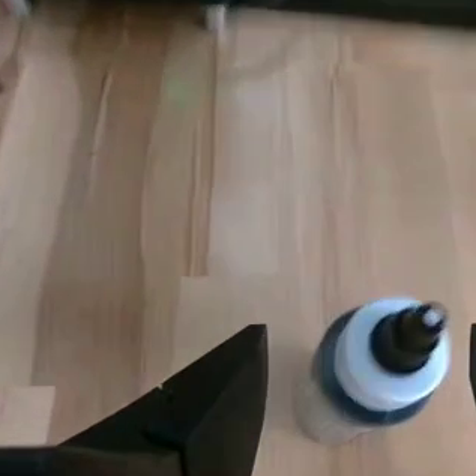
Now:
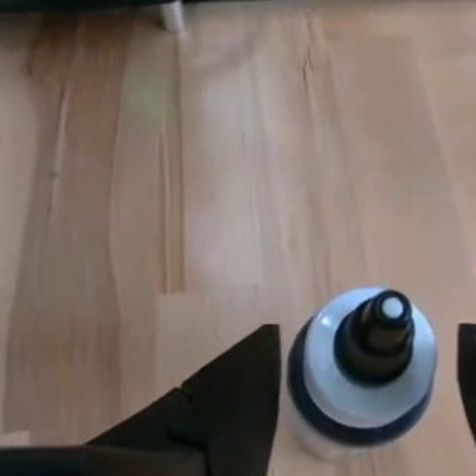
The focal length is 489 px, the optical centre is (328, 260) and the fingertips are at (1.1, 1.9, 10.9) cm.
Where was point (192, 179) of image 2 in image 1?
[221, 173]
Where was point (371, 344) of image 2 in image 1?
[406, 343]
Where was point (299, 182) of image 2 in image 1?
[317, 187]
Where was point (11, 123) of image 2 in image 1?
[55, 99]
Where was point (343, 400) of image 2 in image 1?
[370, 384]
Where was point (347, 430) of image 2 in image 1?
[365, 410]
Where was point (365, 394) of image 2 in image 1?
[388, 382]
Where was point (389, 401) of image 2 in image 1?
[407, 389]
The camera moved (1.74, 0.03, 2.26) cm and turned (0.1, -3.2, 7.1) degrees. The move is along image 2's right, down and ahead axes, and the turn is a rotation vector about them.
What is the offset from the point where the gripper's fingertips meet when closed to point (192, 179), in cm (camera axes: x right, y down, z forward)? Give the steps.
Same point in image 1: (221, 173)
Lens distortion: small
Without the rotation = (221, 173) rotated by (-0.1, 3.2, -7.1) degrees = (240, 187)
Parallax in x = 240 - 192 = 48 px
Pixels from centre = 240 - 328 = -88 px
Depth = (focal length * move right - pixels from centre * move ahead) / parallax = (489 * 1.74 - (-88) * 2.26) / 48 = (850.86 - (-198.88)) / 48 = 1049.74 / 48 = 21.9 cm
Right of the camera = (x - centre x) * depth / focal length = (192 - 328) * 21.9 / 489 = -6.1 cm
Down from the camera = (y - centre y) * depth / focal length = (179 - 260) * 21.9 / 489 = -3.6 cm
From the fingertips = (right, down, depth) - fingertips = (-6.1, -3.6, 21.9) - (1.1, 1.9, 10.9) = (-7.2, -5.5, 11.0) cm
Between the fingers? no
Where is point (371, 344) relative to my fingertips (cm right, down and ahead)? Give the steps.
Same point in image 1: (406, 343)
Lens distortion: small
Without the rotation = (406, 343) rotated by (-0.1, 3.2, -7.1) degrees = (444, 333)
Parallax in x = 444 - 371 = 73 px
Pixels from centre = 444 - 328 = 116 px
Depth = (focal length * move right - pixels from centre * move ahead) / parallax = (489 * 1.74 - 116 * 2.26) / 73 = (850.86 - 262.16) / 73 = 588.7 / 73 = 8.1 cm
Right of the camera = (x - centre x) * depth / focal length = (371 - 328) * 8.1 / 489 = 0.7 cm
Down from the camera = (y - centre y) * depth / focal length = (344 - 260) * 8.1 / 489 = 1.4 cm
From the fingertips = (right, down, depth) - fingertips = (0.7, 1.4, 8.1) - (1.1, 1.9, 10.9) = (-0.4, -0.5, -2.8) cm
Between the fingers? maybe
